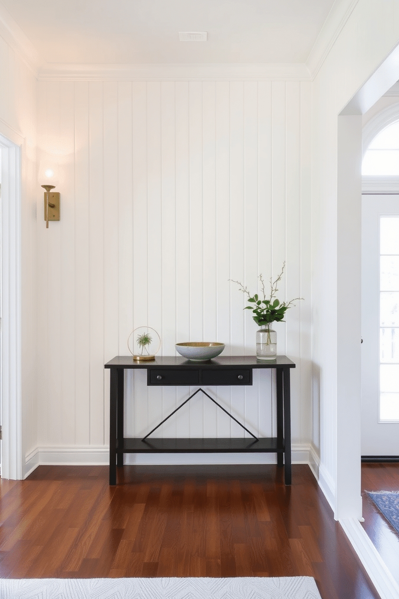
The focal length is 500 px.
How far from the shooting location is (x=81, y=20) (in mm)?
3021

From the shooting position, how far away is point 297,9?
9.51 ft

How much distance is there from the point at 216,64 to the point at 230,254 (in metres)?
1.36

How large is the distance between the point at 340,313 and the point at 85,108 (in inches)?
92.6

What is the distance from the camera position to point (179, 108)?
12.0 feet

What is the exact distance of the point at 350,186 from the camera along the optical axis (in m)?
2.86

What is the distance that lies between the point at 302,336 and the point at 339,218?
109cm

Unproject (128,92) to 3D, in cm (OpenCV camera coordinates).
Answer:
(-52, -151, 366)

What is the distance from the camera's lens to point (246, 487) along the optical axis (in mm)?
3239

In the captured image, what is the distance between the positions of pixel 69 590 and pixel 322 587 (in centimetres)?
108

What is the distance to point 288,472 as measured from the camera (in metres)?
3.28

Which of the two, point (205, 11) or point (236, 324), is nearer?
point (205, 11)

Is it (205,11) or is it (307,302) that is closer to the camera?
(205,11)

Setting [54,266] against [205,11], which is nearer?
[205,11]

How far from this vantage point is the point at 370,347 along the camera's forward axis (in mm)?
3757

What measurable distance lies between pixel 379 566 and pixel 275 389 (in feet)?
5.20

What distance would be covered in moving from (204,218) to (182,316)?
74 cm

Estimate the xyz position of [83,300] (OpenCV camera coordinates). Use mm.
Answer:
(-857, 10, 3669)

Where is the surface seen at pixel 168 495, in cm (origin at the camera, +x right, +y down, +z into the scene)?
(-19, 123, 311)

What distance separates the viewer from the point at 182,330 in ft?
12.0

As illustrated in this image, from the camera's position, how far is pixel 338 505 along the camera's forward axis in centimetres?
276
